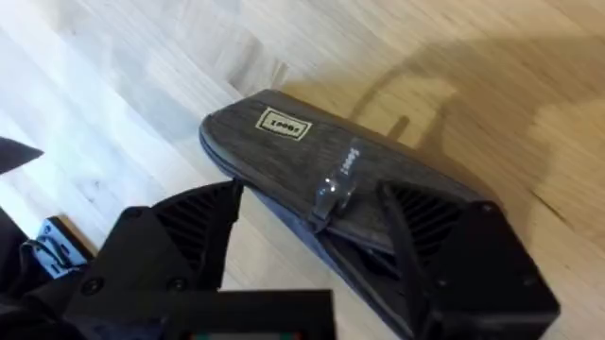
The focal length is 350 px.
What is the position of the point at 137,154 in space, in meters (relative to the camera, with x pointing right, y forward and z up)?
(-0.178, 0.365, 0.011)

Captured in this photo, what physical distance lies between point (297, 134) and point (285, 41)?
0.091 m

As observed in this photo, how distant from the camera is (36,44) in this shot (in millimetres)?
387

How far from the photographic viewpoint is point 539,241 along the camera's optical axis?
0.244m

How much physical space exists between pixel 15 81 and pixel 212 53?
11.07 inches

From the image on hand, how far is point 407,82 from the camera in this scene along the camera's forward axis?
0.256 metres

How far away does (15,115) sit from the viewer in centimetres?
42.4

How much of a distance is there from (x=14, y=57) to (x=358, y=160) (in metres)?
0.432

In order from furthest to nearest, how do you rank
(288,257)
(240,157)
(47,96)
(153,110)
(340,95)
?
(47,96), (153,110), (288,257), (340,95), (240,157)

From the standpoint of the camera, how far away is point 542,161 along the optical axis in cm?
23.4

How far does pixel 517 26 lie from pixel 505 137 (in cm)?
7.3

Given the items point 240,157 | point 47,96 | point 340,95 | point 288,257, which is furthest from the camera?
point 47,96

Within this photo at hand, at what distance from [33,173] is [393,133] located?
0.443m

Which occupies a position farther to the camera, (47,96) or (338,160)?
(47,96)

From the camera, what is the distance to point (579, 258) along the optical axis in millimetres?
237

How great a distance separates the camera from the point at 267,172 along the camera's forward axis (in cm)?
22.2

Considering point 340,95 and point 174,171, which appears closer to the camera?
point 340,95

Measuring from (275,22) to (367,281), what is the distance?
0.696 ft

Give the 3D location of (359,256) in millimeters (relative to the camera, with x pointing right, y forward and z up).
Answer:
(33, 213, -56)

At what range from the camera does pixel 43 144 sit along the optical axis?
416 millimetres

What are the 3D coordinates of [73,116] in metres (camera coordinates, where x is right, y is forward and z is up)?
(-0.262, 0.388, 0.055)

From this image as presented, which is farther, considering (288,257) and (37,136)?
(37,136)

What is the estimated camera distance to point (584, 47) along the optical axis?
21.5 centimetres
